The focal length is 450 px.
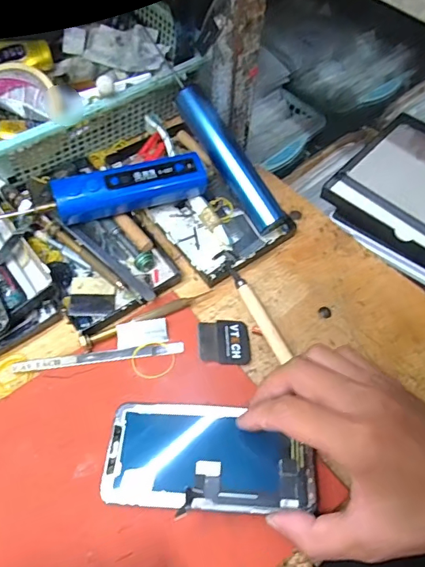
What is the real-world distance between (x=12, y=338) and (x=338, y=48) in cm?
66.9

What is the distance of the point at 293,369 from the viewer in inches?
11.48

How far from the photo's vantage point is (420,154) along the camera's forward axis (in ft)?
1.452

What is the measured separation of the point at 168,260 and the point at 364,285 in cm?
17.5

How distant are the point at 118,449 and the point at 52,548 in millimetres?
69

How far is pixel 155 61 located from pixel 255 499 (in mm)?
434

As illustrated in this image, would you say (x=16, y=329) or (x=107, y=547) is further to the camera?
(x=16, y=329)

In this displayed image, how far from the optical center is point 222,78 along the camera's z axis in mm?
391

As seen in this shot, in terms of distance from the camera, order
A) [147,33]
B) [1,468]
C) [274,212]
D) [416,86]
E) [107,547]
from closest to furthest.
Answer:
[107,547]
[1,468]
[274,212]
[147,33]
[416,86]

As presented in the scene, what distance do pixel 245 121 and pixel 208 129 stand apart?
42mm

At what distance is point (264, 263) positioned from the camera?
40.7cm

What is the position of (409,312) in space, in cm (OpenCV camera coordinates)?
(16.9, 2.5, 38.4)

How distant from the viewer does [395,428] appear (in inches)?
9.81

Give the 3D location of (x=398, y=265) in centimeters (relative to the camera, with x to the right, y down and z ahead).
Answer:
(17.8, -1.7, 42.9)

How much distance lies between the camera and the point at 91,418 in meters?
0.325

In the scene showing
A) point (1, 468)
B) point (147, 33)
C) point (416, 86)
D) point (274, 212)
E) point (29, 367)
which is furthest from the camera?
point (416, 86)

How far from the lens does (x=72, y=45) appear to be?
0.478 metres

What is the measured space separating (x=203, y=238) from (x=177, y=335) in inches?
3.97

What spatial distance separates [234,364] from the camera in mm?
350

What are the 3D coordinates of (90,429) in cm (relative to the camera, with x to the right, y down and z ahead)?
(-8.7, 10.4, 32.0)

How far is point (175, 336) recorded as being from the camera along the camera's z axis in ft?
1.178

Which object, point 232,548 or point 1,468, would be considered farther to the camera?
point 1,468

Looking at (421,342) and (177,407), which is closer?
(177,407)
